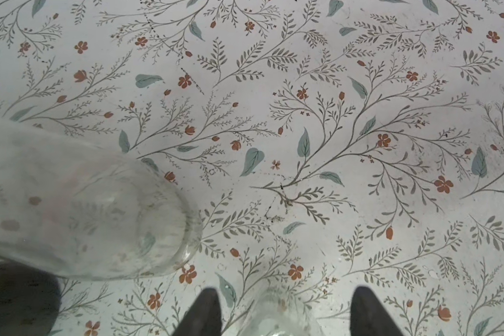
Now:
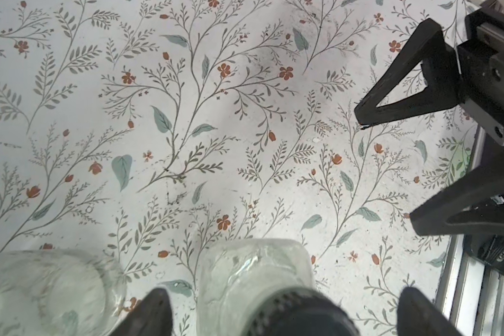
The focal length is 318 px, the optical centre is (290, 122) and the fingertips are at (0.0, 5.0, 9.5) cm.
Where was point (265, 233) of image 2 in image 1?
[323, 317]
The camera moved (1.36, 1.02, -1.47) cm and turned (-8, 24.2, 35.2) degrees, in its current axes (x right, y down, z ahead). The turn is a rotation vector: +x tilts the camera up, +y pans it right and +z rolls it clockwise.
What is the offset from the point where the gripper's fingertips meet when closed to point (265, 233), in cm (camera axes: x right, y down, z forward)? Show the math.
Same point in image 1: (323, 317)
Lens distortion: small, but non-square pixels can throw off triangulation
Depth ≈ 32.5 cm
Right of the camera ≈ -2.5 cm
Down from the camera ≈ 10.7 cm
From the fingertips = (right, down, depth) - fingertips = (-2.5, 10.7, 32.5) - (0.0, 5.0, 9.5) = (-2.5, 5.7, 23.0) cm
Between the fingers? no
